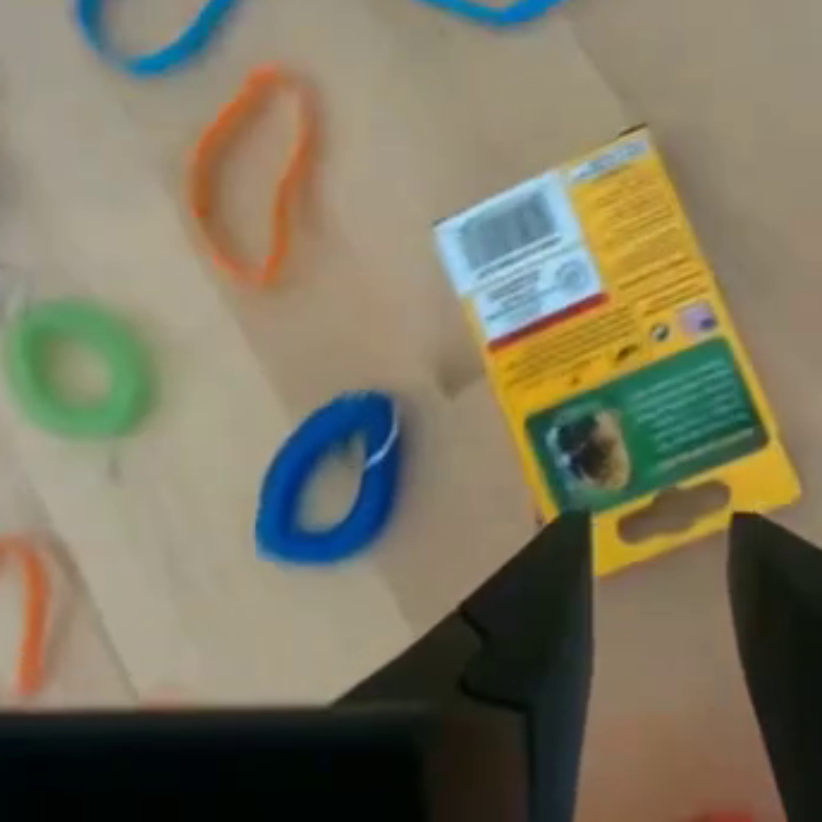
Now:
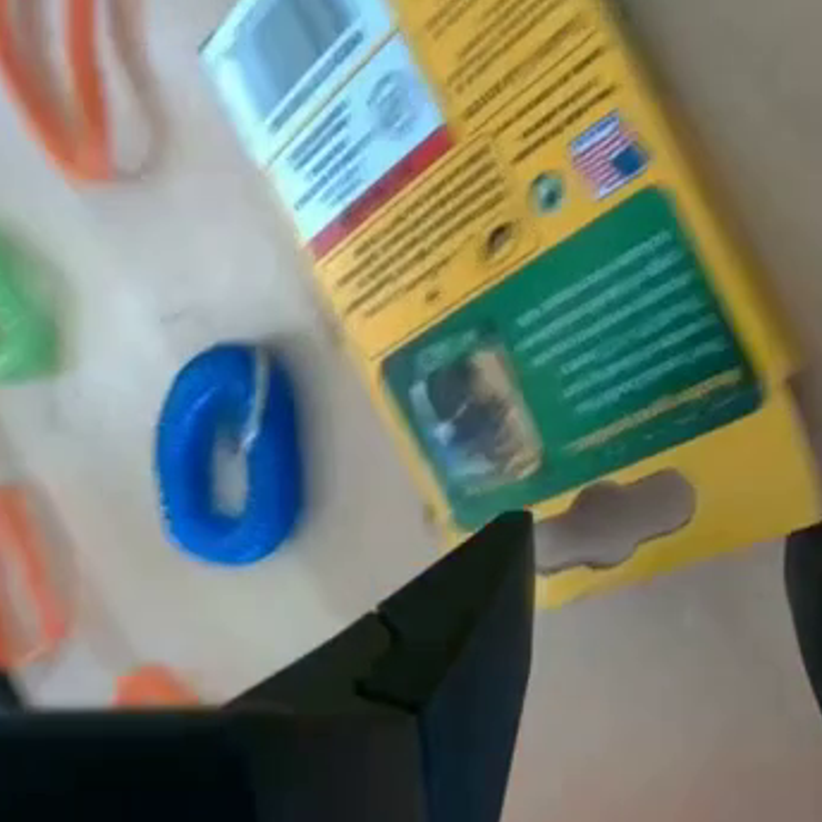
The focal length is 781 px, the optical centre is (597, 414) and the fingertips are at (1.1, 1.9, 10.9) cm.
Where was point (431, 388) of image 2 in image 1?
[561, 433]
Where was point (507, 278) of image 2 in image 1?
[628, 374]
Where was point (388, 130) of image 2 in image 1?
[565, 288]
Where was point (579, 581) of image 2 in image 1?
[658, 546]
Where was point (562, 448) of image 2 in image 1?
[646, 469]
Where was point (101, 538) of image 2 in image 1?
[138, 573]
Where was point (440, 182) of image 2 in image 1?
[594, 320]
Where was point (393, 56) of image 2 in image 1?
[577, 254]
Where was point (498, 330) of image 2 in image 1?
[616, 402]
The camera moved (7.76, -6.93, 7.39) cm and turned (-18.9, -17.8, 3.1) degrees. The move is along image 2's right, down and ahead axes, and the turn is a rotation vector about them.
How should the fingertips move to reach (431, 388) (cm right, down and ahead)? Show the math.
Match in image 1: (561, 433)
Lens distortion: small
Corrected for the turn = (561, 433) rotated by (18.9, 17.8, -3.1) degrees = (809, 156)
Parallax in x = 809 - 431 = 378 px
Pixels from centre = 809 - 597 = 212 px
Depth = (focal length * move right - pixels from centre * move ahead) / parallax = (781 * 7.76 - 212 * 7.39) / 378 = (6060.56 - 1566.68) / 378 = 4493.88 / 378 = 11.9 cm
Right of the camera = (x - centre x) * depth / focal length = (431 - 597) * 11.9 / 781 = -2.5 cm
Down from the camera = (y - centre y) * depth / focal length = (388 - 414) * 11.9 / 781 = -0.4 cm
Offset = (right, down, depth) - fingertips = (-2.5, -0.4, 11.9) - (1.1, 1.9, 10.9) = (-3.6, -2.3, 1.0) cm
Between the fingers? no
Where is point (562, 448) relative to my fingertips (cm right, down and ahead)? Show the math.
Match in image 1: (646, 469)
Lens distortion: small
Corrected for the turn = (646, 469) rotated by (18.9, 17.8, -3.1) degrees = (907, 188)
Parallax in x = 907 - 562 = 345 px
Pixels from centre = 907 - 597 = 310 px
Depth = (focal length * move right - pixels from centre * move ahead) / parallax = (781 * 7.76 - 310 * 7.39) / 345 = (6060.56 - 2290.9) / 345 = 3769.66 / 345 = 10.9 cm
Right of the camera = (x - centre x) * depth / focal length = (562 - 597) * 10.9 / 781 = -0.5 cm
Down from the camera = (y - centre y) * depth / focal length = (448 - 414) * 10.9 / 781 = 0.5 cm
Offset = (right, down, depth) - fingertips = (-0.5, 0.5, 10.9) - (1.1, 1.9, 10.9) = (-1.6, -1.4, 0.0) cm
Between the fingers? maybe
